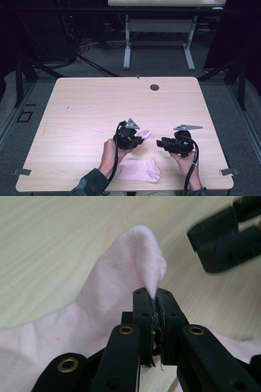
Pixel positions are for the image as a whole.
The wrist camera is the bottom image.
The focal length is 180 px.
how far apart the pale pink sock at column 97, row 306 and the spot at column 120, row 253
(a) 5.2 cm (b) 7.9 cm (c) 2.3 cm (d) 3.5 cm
a
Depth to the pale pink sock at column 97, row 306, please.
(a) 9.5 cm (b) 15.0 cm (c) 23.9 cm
b
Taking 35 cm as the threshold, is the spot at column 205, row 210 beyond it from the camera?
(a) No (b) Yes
a
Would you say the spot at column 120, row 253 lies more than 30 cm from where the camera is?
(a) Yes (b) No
b
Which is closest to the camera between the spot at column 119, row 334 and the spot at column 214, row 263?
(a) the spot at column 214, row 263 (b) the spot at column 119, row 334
b
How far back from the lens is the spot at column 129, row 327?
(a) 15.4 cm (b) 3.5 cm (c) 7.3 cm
c
